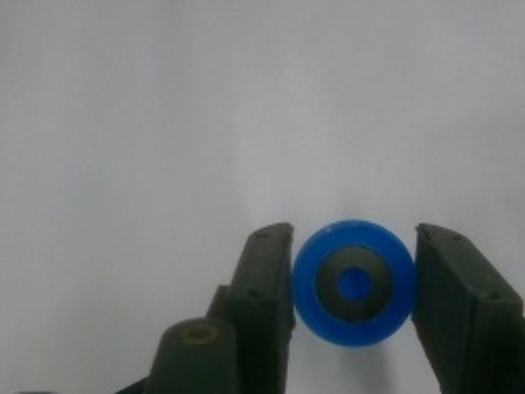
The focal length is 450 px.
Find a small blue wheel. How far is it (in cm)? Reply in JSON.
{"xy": [353, 286], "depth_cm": 8.7}
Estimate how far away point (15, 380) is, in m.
0.133
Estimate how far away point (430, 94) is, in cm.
15.6
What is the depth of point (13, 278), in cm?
14.1
